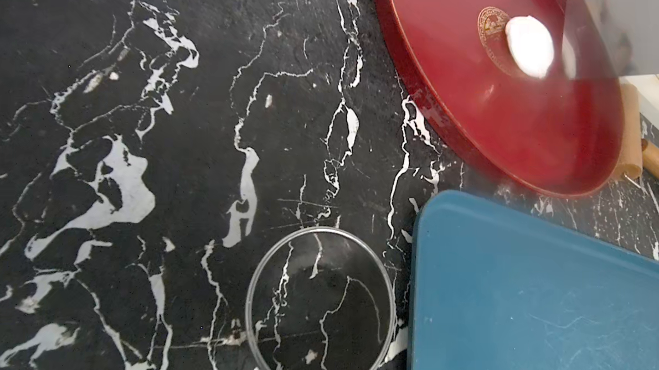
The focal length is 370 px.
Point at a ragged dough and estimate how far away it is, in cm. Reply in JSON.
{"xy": [529, 38], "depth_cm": 36.8}
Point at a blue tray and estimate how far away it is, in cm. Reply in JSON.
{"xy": [544, 314], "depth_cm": 27.6}
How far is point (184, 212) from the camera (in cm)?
17.7
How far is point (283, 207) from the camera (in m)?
0.202
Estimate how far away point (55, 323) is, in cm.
14.4
